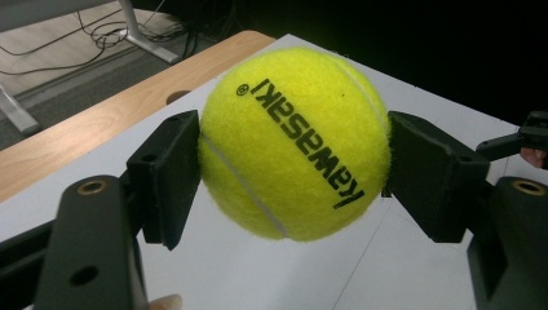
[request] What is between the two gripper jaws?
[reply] A yellow tennis ball
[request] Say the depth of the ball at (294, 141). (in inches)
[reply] 3.5 inches or so.
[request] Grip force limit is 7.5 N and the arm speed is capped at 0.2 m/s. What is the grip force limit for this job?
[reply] 7.5 N
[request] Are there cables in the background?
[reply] Yes, there are dark cables on the floor in the background.
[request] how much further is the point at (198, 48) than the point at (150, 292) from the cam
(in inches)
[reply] My estimate is 62.8 inches.
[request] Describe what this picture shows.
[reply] A black two-fingered gripper holds a bright yellow-green Kawasaki tennis ball above a white surface with a wooden edge, with cables on the floor in the background.
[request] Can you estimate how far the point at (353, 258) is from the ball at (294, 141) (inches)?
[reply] 8.0 inches
